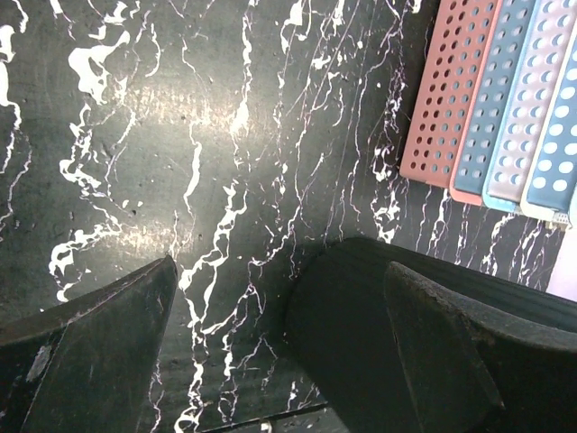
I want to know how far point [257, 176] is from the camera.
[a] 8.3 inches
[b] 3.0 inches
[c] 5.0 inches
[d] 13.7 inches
d
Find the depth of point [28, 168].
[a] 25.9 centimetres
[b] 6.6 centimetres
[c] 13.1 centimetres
a
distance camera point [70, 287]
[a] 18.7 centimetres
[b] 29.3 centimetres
b
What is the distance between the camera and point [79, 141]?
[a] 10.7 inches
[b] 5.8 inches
a
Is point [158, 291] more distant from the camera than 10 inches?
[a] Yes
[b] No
b
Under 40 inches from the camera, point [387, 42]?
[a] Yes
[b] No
a
